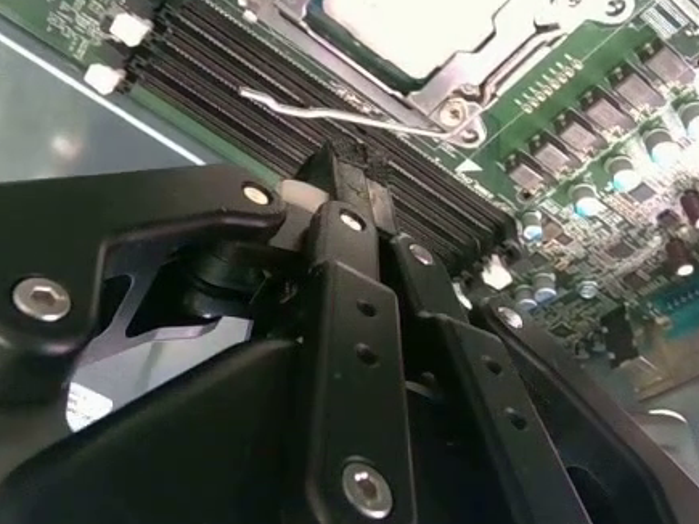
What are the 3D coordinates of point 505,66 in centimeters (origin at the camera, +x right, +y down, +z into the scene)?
(4.5, -5.7, 18.5)

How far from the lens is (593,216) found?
0.228 metres

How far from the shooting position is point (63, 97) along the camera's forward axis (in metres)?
0.197

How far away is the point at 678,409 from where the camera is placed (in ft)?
0.777

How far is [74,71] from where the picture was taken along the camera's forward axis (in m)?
0.200

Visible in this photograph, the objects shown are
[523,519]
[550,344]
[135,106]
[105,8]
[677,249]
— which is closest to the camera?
[523,519]

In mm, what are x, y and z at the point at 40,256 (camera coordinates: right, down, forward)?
(-36, -1, 73)

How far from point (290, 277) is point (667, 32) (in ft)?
0.454

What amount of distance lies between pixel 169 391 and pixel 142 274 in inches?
1.01

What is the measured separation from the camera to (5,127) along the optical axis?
0.202 m

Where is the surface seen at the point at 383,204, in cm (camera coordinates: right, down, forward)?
(0.7, -1.2, 13.9)

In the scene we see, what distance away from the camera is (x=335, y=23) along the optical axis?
180mm

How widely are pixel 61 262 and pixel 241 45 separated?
13.5cm

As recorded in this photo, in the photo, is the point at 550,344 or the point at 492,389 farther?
the point at 550,344

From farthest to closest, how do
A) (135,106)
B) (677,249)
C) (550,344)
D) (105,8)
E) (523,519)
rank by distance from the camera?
(677,249) > (135,106) > (105,8) > (550,344) > (523,519)

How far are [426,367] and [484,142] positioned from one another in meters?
0.126

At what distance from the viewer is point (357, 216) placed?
12.4 centimetres

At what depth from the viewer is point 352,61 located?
18.9 cm

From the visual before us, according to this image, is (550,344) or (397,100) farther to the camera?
(397,100)

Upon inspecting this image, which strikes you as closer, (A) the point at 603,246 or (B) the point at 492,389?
(B) the point at 492,389

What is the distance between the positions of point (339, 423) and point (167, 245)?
0.130 ft

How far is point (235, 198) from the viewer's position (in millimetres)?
106

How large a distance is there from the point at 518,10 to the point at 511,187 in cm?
6.7
